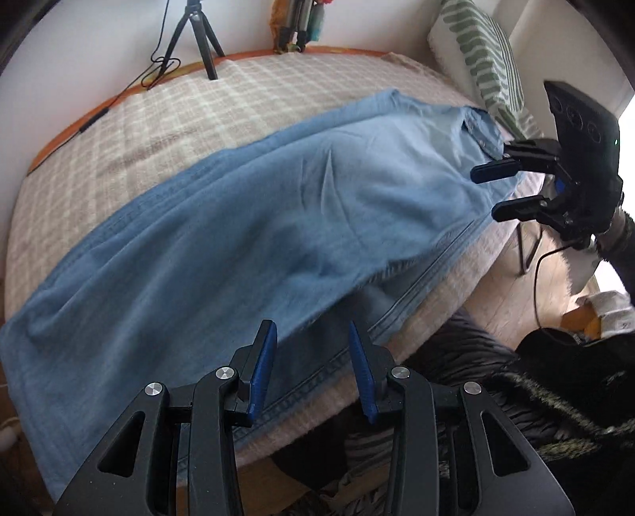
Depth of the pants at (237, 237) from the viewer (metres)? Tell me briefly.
Roughly 0.174 m from the viewpoint.
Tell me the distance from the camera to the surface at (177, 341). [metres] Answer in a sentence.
That's 0.141 m.
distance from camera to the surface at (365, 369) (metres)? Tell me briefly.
Depth: 0.080 m.
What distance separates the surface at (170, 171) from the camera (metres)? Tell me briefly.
Around 0.215 m.
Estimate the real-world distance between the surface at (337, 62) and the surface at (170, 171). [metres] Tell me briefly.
Close to 0.431 m.
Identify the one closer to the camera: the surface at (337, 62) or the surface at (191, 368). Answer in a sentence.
It's the surface at (191, 368).
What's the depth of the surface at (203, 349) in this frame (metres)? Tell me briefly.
Maybe 0.142 m.
